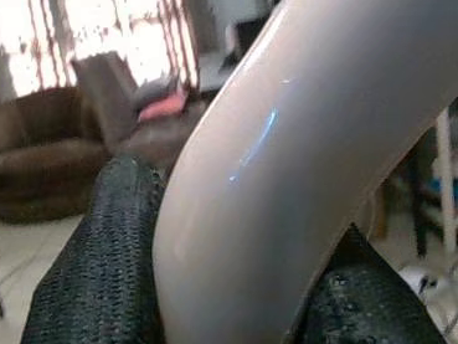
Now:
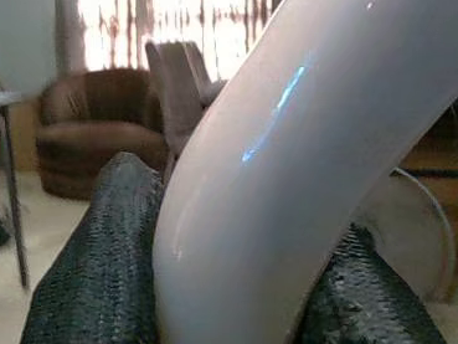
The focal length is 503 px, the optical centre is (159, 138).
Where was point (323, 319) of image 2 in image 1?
on the gripper
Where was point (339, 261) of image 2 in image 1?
on the gripper
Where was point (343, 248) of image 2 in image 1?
on the gripper
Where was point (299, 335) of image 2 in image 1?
on the gripper
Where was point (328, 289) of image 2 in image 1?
on the gripper
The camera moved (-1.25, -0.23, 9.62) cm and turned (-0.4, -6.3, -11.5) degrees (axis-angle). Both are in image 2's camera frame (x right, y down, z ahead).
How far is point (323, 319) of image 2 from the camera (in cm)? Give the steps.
In image 1: it moves with the camera, so can't triangulate
Depth ≈ 5.7 cm
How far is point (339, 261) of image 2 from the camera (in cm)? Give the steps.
In image 1: it moves with the camera, so can't triangulate
Depth ≈ 6.6 cm
